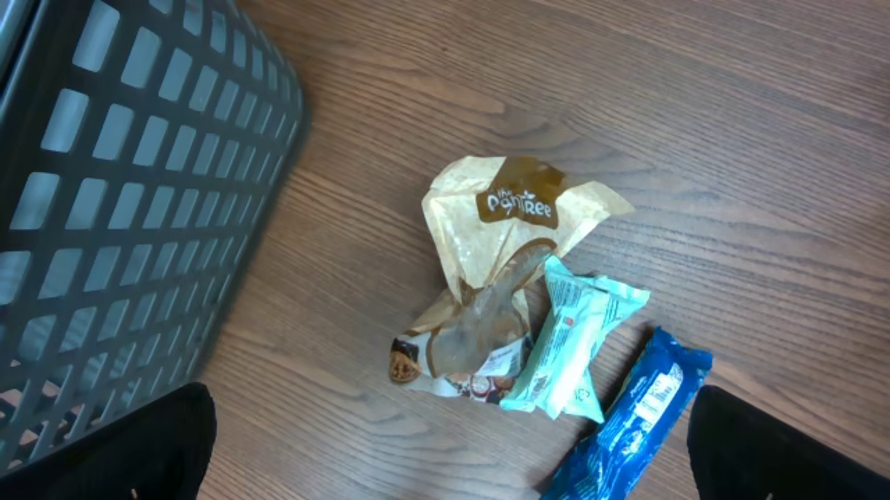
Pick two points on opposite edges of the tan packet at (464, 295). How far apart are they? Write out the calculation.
True size ≈ 18.6 cm
Edges: (404, 384), (552, 167)
Size in pixels = √((552 - 404)² + (384 - 167)²) = 263 px
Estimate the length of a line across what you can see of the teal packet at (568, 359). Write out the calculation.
True size ≈ 11.4 cm
Edges: (549, 416), (598, 276)
Size in pixels = √((598 - 549)² + (416 - 276)²) = 148 px
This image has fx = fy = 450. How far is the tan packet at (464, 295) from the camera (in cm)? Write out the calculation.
Depth = focal length × true size / size in pixels = 450 × 18.6 / 263 = 31.8 cm
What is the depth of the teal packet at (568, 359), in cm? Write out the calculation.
Depth = focal length × true size / size in pixels = 450 × 11.4 / 148 = 34.7 cm
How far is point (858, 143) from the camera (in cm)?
34.1
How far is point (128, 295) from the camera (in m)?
0.259
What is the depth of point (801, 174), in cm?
34.8
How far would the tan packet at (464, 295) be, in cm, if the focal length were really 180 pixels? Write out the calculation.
Depth = focal length × true size / size in pixels = 180 × 18.6 / 263 = 12.7 cm
